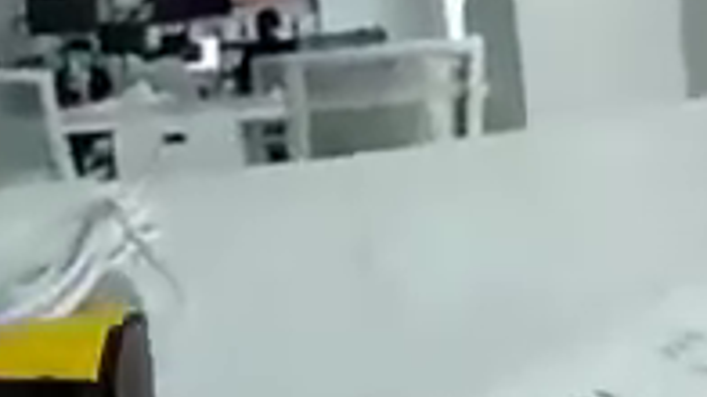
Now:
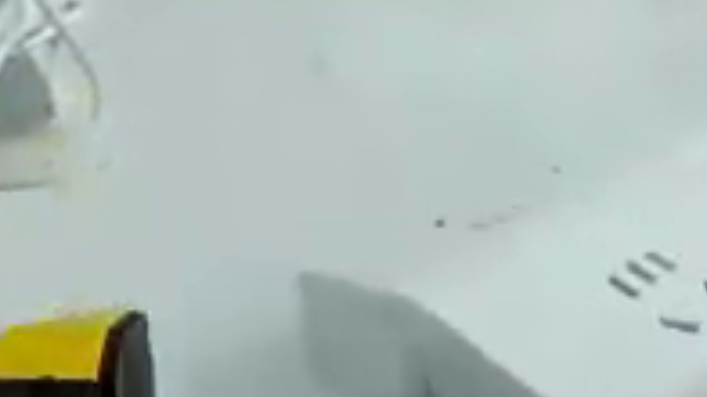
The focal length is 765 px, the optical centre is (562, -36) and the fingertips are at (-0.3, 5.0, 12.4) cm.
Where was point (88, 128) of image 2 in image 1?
[172, 322]
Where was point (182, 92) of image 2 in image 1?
[254, 292]
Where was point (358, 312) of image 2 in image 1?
out of view
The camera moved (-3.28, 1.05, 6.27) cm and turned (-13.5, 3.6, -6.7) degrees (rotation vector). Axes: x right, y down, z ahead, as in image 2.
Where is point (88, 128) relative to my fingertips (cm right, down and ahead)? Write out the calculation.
In image 1: (172, 322)
Lens distortion: too large to triangulate
Depth ≈ 25.9 cm
Right of the camera ≈ -19.0 cm
Down from the camera ≈ 6.6 cm
From the fingertips = (right, down, depth) - fingertips = (-19.0, 6.6, 25.9) - (-0.3, 5.0, 12.4) = (-18.7, 1.6, 13.5) cm
Between the fingers? no
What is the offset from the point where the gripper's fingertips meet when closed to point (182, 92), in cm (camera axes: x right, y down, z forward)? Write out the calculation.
In image 1: (254, 292)
Lens distortion: too large to triangulate
Depth ≈ 32.0 cm
Right of the camera ≈ -17.6 cm
Down from the camera ≈ 5.9 cm
From the fingertips = (right, down, depth) - fingertips = (-17.6, 5.9, 32.0) - (-0.3, 5.0, 12.4) = (-17.3, 0.9, 19.6) cm
Between the fingers? no
